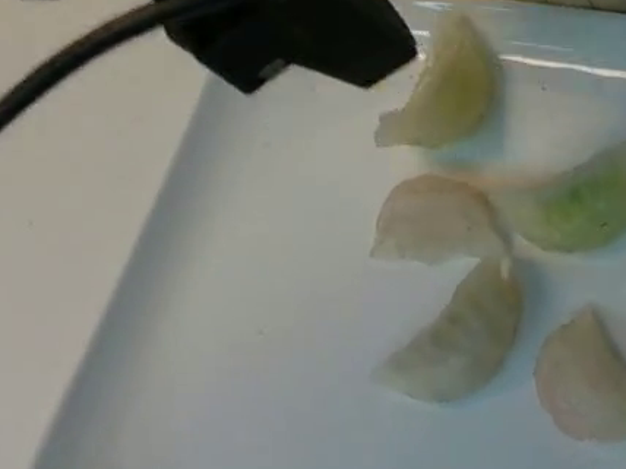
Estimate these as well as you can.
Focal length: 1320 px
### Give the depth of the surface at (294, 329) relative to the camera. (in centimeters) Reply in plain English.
Close to 46.5 cm.

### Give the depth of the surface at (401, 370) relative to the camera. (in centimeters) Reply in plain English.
Close to 42.9 cm.

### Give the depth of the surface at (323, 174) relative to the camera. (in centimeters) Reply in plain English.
Close to 48.4 cm.

